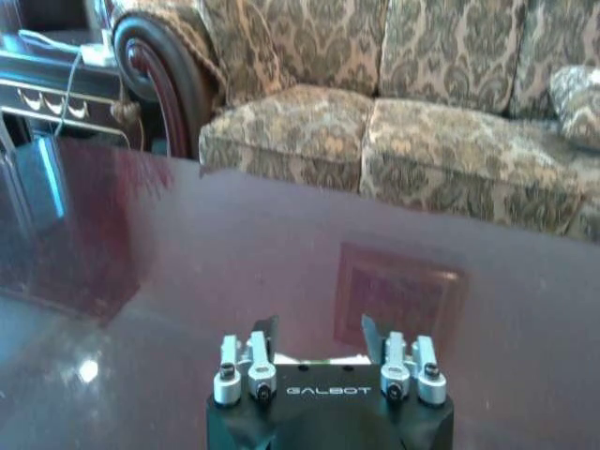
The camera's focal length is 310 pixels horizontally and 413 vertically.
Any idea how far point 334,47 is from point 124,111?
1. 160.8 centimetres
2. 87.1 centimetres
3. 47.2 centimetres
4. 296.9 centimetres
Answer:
2. 87.1 centimetres
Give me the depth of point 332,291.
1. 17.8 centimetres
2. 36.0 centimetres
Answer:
2. 36.0 centimetres
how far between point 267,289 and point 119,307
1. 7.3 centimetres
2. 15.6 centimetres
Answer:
2. 15.6 centimetres
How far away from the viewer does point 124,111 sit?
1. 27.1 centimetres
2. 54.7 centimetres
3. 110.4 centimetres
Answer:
3. 110.4 centimetres
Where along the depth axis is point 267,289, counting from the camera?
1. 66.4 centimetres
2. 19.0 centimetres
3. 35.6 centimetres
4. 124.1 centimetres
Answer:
3. 35.6 centimetres
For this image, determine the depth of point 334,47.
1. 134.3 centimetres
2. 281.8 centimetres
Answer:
1. 134.3 centimetres
